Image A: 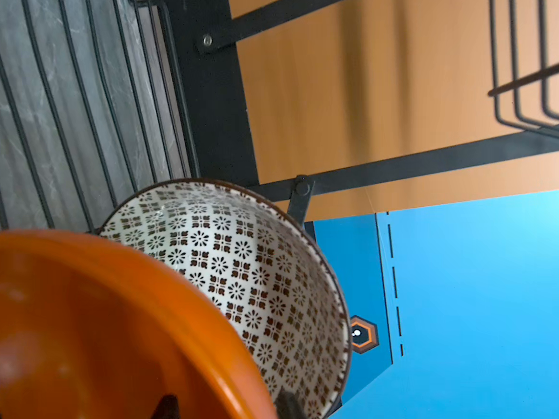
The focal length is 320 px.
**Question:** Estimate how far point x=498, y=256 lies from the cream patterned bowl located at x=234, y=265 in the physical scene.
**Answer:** 28cm.

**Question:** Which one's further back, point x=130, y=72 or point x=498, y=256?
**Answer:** Point x=498, y=256.

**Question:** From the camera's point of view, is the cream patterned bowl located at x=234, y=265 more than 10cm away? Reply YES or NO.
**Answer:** YES.

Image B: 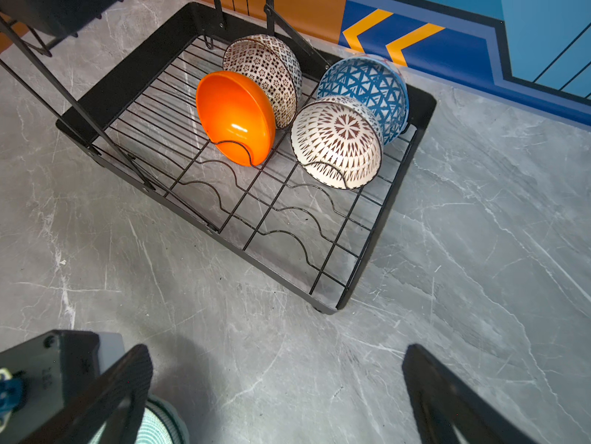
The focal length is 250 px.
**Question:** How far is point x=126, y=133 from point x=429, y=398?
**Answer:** 46cm.

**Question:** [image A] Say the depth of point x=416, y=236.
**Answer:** 35cm.

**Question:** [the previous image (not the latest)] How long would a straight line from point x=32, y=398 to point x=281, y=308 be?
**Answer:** 11cm.

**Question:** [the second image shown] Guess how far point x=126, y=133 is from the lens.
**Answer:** 37cm.

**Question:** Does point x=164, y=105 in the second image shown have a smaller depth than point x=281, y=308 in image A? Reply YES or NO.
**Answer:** NO.

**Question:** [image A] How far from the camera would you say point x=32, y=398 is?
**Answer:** 9cm.

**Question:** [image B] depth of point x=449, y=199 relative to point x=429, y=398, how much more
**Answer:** 27cm.

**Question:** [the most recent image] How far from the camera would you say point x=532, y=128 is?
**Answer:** 40cm.

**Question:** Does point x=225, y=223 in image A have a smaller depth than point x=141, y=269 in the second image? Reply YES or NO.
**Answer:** YES.

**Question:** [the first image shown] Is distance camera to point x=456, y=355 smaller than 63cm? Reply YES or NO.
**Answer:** YES.

